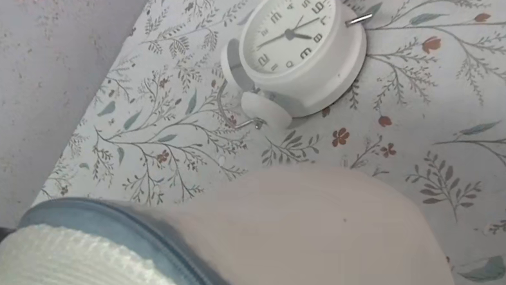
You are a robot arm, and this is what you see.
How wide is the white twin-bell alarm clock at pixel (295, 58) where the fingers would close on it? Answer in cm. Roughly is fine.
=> 12 cm, roughly.
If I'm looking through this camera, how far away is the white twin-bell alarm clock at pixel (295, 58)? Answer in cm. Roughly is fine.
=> Depth: 38 cm.
